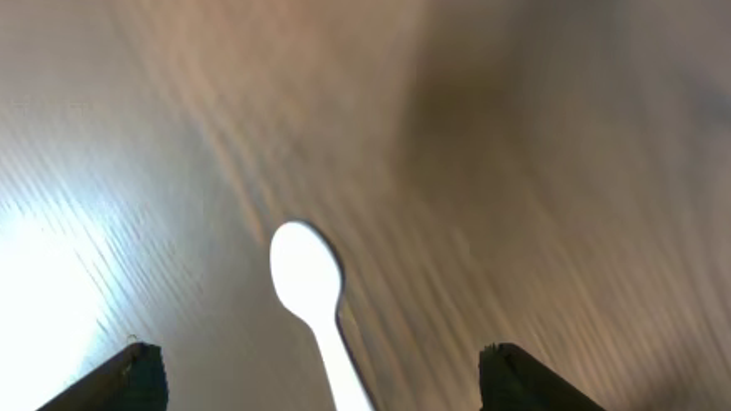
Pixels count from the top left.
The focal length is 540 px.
<question>What's the forward offset of the white spoon from the fingertips along the tool axis?</question>
<answer>16.1 cm</answer>
<question>Is the white spoon left or right of the gripper, and by how much?</question>
<answer>left by 0.4 cm</answer>
